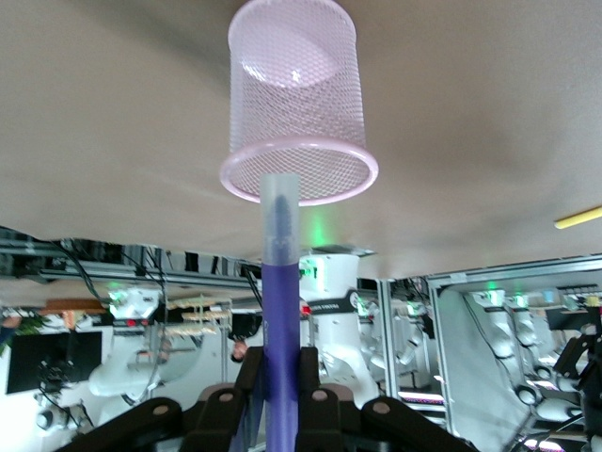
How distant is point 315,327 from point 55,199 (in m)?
0.586

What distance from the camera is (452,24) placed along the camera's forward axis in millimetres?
223

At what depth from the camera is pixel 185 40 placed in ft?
0.743

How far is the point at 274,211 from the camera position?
143 millimetres

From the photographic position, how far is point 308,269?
857mm

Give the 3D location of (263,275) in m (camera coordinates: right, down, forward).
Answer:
(-0.016, 0.018, 0.147)

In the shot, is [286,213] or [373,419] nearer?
[373,419]

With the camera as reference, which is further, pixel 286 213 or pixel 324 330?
pixel 324 330

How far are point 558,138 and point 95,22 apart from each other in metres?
0.423

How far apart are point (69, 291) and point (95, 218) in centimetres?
116.9

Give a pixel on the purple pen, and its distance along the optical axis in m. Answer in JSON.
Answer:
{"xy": [279, 312], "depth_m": 0.146}

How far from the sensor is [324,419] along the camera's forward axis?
103mm

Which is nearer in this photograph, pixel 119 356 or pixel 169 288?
pixel 119 356

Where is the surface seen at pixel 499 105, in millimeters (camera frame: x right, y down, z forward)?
(170, -108, 314)

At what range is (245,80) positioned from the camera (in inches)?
7.85

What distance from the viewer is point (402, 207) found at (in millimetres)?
586

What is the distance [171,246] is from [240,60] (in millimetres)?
627

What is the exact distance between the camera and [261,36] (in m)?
0.198
